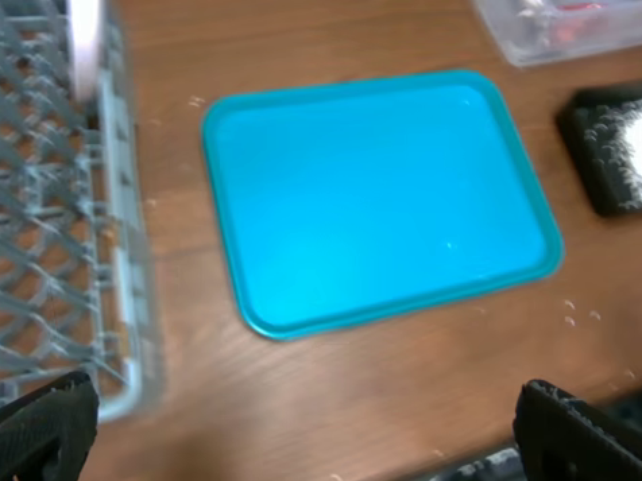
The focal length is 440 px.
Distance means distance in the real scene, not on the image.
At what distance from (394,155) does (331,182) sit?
9.6 centimetres

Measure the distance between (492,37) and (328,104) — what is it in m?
0.298

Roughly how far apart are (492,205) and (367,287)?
0.681 feet

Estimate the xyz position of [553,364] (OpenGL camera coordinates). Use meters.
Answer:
(0.277, -0.148, -0.527)

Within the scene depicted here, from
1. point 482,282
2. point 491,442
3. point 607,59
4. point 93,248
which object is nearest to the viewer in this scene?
point 93,248

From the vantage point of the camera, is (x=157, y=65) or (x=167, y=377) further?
(x=157, y=65)

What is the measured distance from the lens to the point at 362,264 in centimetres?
51.9

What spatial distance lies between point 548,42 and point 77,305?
0.695 m

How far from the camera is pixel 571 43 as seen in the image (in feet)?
2.180

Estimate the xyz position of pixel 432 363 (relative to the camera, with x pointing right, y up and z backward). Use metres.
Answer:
(0.126, -0.139, -0.500)

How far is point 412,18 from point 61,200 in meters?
0.541

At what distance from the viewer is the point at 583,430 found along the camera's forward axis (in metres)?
0.074

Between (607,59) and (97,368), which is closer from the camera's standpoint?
(97,368)

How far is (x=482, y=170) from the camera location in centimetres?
59.0

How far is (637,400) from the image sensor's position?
504 millimetres

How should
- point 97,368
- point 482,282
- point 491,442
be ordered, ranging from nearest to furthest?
1. point 97,368
2. point 491,442
3. point 482,282

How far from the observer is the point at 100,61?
1.291ft

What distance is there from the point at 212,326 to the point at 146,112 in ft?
0.901

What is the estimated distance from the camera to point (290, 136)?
1.814ft

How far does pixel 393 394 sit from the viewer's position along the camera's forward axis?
0.481m

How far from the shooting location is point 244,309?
0.470 meters

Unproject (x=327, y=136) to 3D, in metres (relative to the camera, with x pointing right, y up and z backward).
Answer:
(0.007, 0.133, -0.563)

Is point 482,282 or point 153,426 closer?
point 153,426
